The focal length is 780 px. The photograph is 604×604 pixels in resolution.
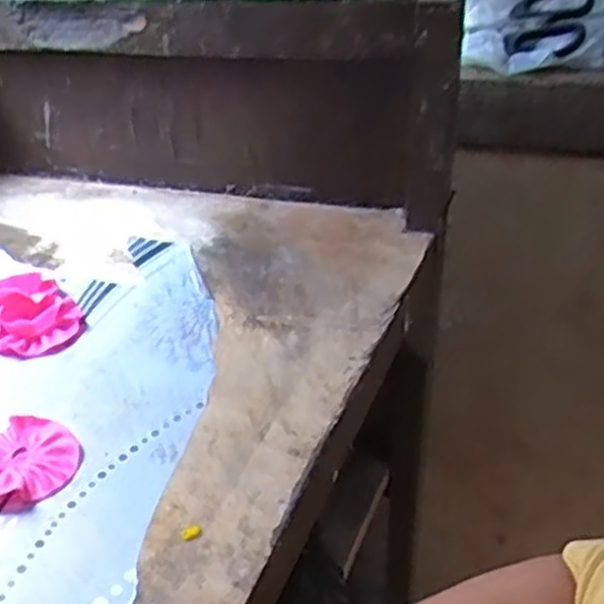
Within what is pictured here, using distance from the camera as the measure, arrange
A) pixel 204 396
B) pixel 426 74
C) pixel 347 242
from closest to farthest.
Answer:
1. pixel 204 396
2. pixel 426 74
3. pixel 347 242

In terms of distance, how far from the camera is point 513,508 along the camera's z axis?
92.5 centimetres

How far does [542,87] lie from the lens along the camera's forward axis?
697 millimetres

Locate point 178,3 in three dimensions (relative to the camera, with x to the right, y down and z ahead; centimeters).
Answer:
(-10.5, -24.6, 68.2)

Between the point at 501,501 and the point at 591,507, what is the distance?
0.096 m

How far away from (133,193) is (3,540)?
1.483ft

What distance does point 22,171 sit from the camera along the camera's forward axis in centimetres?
86.1

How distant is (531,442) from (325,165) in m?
0.383

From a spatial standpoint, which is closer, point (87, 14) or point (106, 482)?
point (106, 482)

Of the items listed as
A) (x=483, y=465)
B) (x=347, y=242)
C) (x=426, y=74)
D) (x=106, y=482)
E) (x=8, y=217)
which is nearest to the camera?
(x=106, y=482)

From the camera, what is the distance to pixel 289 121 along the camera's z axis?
735 mm

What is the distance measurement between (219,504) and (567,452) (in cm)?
55.5

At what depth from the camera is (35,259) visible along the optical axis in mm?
702

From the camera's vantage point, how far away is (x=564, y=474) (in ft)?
2.898

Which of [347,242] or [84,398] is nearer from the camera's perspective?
[84,398]

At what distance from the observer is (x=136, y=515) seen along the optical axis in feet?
1.405

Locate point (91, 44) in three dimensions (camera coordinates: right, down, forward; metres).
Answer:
(-0.193, -0.233, 0.735)

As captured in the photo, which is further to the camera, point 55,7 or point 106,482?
point 55,7

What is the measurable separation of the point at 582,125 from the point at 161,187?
0.390 metres

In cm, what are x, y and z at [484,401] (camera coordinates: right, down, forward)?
(19.6, 10.9, 86.0)

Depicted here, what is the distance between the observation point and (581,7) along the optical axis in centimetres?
70.1

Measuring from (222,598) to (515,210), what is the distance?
510 millimetres

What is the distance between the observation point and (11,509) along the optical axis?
17.00 inches
